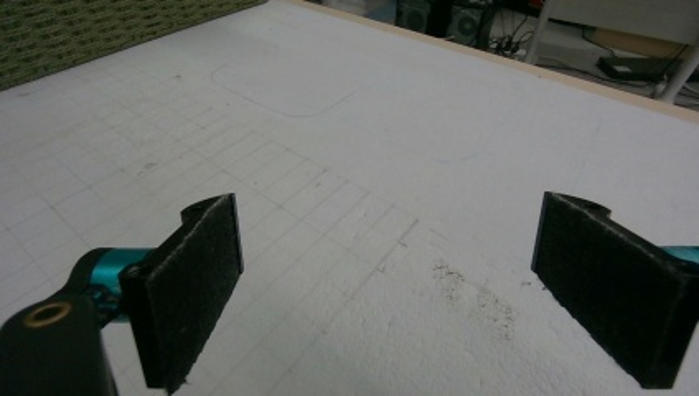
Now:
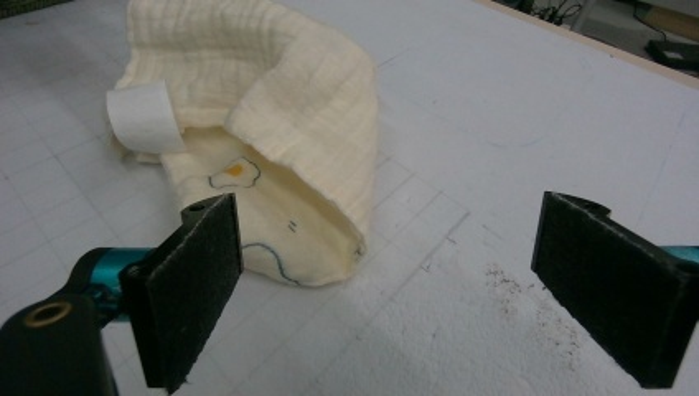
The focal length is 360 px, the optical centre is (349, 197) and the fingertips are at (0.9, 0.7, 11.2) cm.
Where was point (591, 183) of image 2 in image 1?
[523, 186]
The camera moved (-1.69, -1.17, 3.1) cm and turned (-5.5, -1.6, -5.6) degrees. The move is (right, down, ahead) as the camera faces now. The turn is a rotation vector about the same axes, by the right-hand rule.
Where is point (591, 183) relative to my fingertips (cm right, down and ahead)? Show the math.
In image 1: (523, 186)
Lens distortion: small
Without the rotation = (523, 186) rotated by (5.5, 1.6, 5.6) degrees = (538, 169)
Shift in x = 538 - 591 = -53 px
Pixels from centre = 538 - 349 = 189 px
Depth = (focal length * move right - pixels from centre * move ahead) / shift = (360 * (-1.69) - 189 * 3.1) / (-53) = (-608.4 - 585.9) / (-53) = -1194.3 / (-53) = 22.5 cm
Right of the camera ≈ 15.3 cm
Down from the camera ≈ -0.9 cm
From the fingertips = (right, down, depth) - fingertips = (15.3, -0.9, 22.5) - (0.9, 0.7, 11.2) = (14.4, -1.6, 11.3) cm
Is that point where the fingertips would close? no
